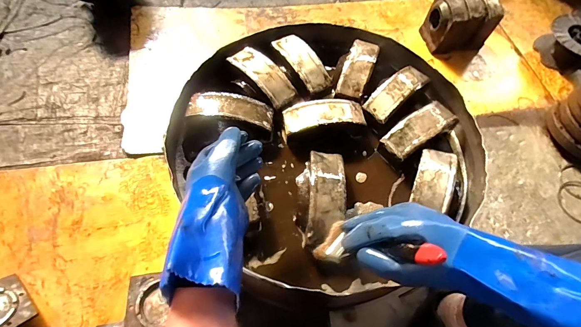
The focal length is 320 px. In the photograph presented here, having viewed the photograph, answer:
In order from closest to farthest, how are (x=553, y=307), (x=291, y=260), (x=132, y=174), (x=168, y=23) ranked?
(x=553, y=307) < (x=291, y=260) < (x=132, y=174) < (x=168, y=23)

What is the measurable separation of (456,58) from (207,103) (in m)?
1.081

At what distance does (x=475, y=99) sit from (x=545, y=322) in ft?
3.381

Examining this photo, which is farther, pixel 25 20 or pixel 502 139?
pixel 25 20

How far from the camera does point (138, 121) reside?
1.086 m

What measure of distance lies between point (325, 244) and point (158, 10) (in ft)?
4.391

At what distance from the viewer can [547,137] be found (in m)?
1.024

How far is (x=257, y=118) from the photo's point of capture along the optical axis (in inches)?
24.07

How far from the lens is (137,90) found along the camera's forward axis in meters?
1.155

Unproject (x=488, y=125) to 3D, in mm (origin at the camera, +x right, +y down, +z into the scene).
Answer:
(667, -129, 1064)

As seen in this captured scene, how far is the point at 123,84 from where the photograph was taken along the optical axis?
1.189 metres

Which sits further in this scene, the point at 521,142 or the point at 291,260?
the point at 521,142

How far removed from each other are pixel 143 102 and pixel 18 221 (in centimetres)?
52.5

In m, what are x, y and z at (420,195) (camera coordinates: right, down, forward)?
(0.220, 0.055, 0.536)

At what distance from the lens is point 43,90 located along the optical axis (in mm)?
1195

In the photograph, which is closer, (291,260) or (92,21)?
(291,260)

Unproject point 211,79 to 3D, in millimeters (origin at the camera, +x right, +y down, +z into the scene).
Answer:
(-162, -172, 647)

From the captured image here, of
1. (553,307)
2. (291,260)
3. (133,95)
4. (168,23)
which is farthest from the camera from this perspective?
(168,23)

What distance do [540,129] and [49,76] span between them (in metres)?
1.776

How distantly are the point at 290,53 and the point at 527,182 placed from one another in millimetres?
840

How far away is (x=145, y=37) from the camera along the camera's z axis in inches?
50.74

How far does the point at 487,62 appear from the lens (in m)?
1.246

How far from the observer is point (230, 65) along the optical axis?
0.661 meters
